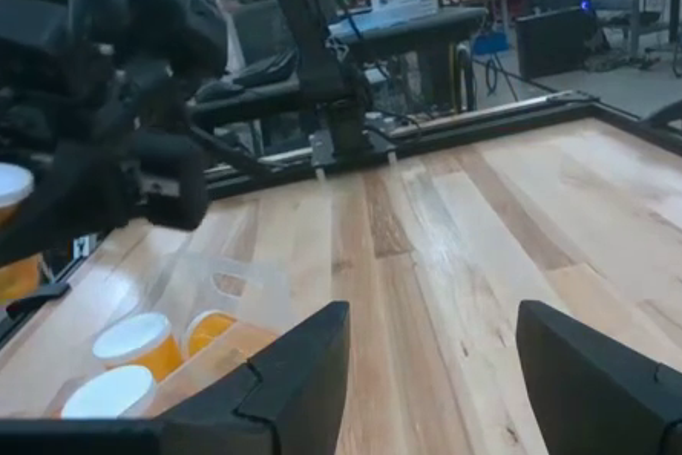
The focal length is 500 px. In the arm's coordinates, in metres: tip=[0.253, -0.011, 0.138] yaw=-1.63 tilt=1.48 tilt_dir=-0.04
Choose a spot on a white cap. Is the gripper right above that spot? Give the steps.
White cap: pixel (115, 394)
Spot straight below the gripper: below the picture
Offset right in the picture ≈ -0.167 m
Offset up in the picture ≈ 0.101 m
Picture right, in the arm's axes = (cos(yaw), sin(yaw)) = (cos(-1.63), sin(-1.63)) = (-0.059, -0.998)
Picture up, in the arm's axes = (-sin(yaw), cos(yaw)) = (0.998, -0.059)
Move = offset right × picture right + offset up × picture up = -0.167 × (-0.059, -0.998) + 0.101 × (0.998, -0.059) = (0.111, 0.161) m
Target = tip + move = (0.253, -0.011) + (0.111, 0.161) = (0.364, 0.150) m
Length of the move = √(0.111² + 0.161²) = 0.196 m
Lined up (within 0.02 m)? 0.196 ≥ 0.02, so no
